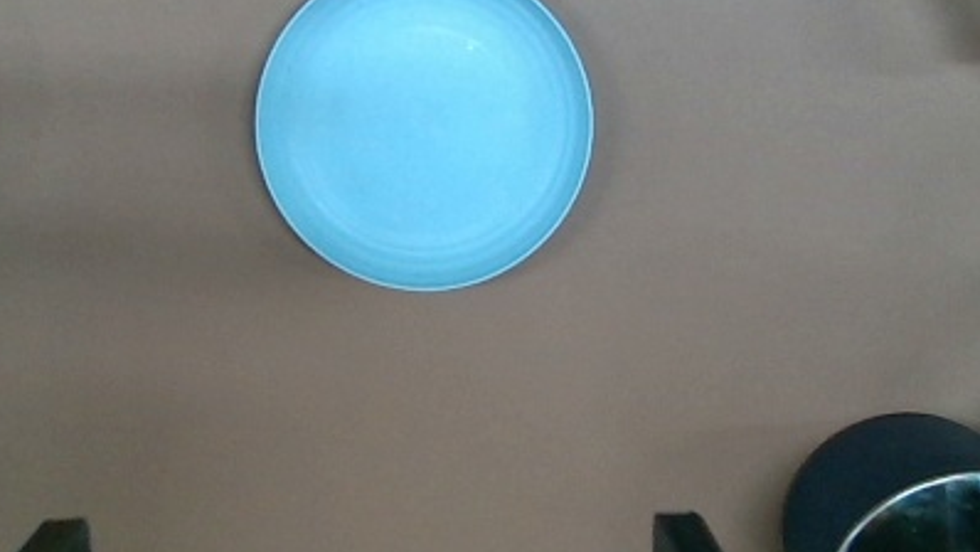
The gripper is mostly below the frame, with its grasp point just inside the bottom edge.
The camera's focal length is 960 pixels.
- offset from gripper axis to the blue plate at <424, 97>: right 0.6 cm, then up 6.2 cm
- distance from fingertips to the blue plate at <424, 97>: 42.1 cm
